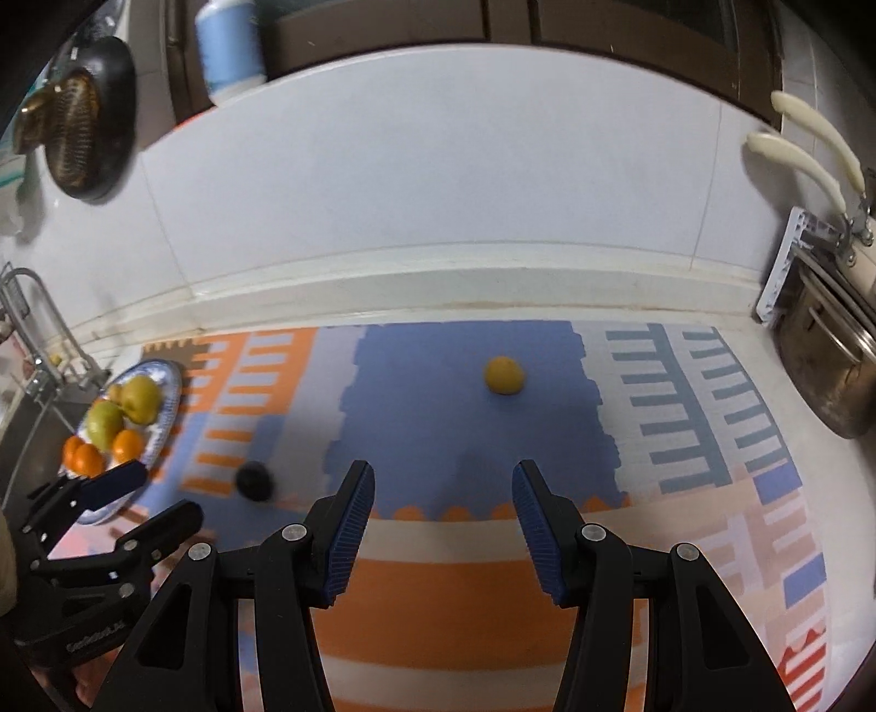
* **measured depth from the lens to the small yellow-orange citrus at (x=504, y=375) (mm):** 234
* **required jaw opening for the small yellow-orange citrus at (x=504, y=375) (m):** 0.030
